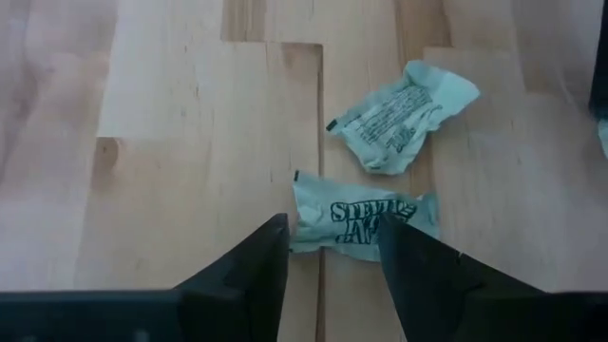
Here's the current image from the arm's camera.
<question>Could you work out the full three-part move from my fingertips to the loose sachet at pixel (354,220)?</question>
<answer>0.7 cm right, 0.4 cm up, 0.2 cm back</answer>
